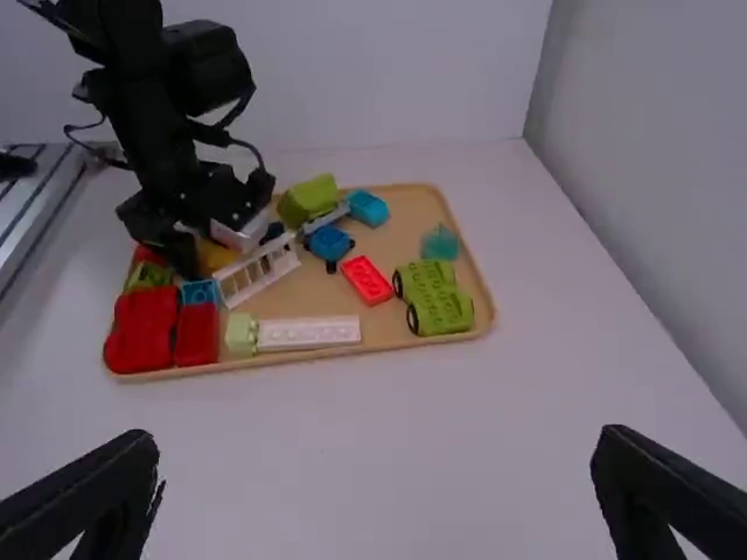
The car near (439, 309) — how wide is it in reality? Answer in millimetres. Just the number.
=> 57
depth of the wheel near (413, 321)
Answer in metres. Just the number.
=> 0.441
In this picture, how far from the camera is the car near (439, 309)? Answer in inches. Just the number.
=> 17.5
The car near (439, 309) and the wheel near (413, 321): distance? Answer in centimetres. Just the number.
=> 2.8
